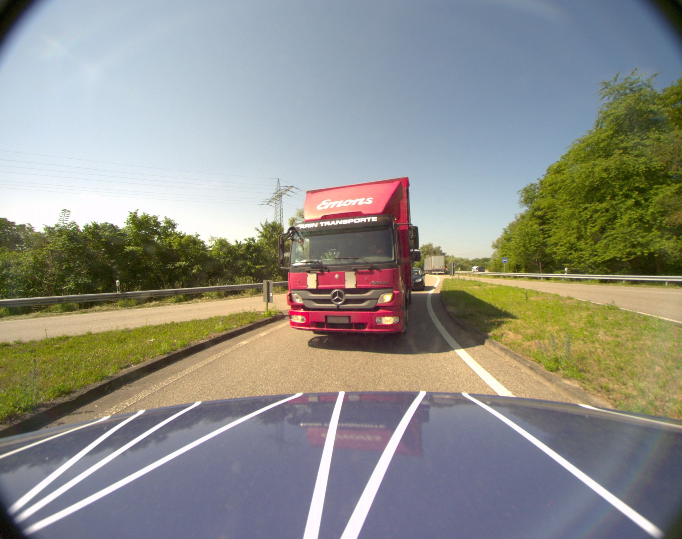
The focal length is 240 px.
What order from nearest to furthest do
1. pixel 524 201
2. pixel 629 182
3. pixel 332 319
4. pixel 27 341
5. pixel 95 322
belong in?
pixel 332 319, pixel 27 341, pixel 95 322, pixel 629 182, pixel 524 201

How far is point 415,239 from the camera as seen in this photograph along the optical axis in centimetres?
436

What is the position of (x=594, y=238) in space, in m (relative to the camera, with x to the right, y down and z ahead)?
(24.61, -3.24, 23.35)

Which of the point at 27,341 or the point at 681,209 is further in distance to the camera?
the point at 681,209

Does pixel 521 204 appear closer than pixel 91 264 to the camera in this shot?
No

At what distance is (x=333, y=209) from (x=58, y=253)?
20692 mm

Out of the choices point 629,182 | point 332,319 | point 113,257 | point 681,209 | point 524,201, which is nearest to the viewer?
point 332,319

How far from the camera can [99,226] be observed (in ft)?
53.8

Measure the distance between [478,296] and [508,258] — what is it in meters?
29.4

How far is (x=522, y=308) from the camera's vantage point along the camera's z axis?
25.7 feet

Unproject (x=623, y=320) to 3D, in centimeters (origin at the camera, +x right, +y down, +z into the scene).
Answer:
(673, 116, 573)

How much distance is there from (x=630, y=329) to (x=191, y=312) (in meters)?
13.7

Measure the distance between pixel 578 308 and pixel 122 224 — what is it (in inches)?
905

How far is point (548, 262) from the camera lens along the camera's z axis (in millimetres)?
32368

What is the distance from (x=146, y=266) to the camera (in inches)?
667

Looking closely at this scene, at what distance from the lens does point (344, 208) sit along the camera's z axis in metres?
4.88

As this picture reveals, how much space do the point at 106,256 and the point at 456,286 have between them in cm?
2449

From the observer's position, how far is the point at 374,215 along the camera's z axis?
4487 mm

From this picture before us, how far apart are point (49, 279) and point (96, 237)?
355 centimetres

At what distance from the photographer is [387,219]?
15.2ft

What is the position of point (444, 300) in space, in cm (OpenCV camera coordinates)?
(439, 124, 1034)

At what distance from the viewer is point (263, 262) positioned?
2497cm

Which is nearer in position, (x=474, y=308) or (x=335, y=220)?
(x=335, y=220)
